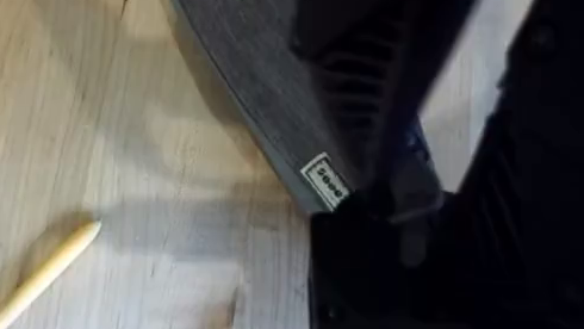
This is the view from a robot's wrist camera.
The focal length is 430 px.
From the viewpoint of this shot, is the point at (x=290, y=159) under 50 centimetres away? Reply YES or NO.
YES.
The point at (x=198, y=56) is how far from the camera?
27.3 centimetres.
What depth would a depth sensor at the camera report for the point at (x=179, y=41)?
27.3 centimetres.
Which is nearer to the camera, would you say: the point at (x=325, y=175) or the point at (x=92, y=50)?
The point at (x=325, y=175).
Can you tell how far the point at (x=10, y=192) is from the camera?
24.2 centimetres.
